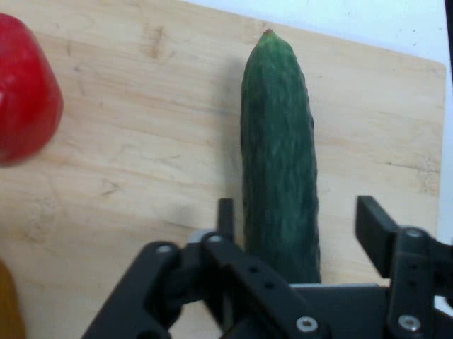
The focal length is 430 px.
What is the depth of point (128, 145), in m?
0.248
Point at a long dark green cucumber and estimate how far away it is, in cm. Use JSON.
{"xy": [279, 155], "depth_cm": 20.1}
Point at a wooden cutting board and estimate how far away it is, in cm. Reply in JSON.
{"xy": [127, 162], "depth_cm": 24.5}
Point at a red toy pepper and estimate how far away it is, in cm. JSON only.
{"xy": [20, 92], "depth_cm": 19.2}
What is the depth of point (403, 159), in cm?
26.5
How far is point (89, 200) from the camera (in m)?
0.237
